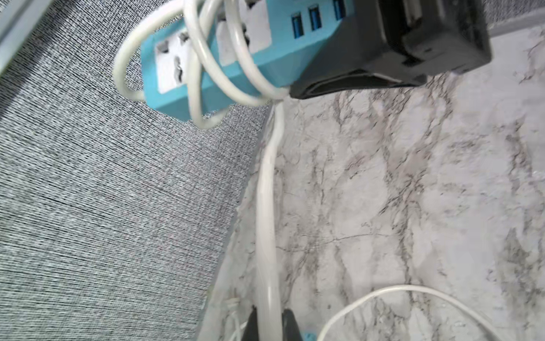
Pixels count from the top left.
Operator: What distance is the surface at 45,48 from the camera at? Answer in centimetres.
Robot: The depth is 37.0 cm.
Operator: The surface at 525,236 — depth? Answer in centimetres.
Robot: The camera is 28.9 cm from the surface at 525,236.
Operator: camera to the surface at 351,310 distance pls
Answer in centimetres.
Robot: It's roughly 35.8 cm from the lens.
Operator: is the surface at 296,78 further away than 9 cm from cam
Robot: Yes.
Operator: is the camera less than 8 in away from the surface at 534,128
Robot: No.
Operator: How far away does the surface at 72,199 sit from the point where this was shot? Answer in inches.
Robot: Close to 15.5 in.
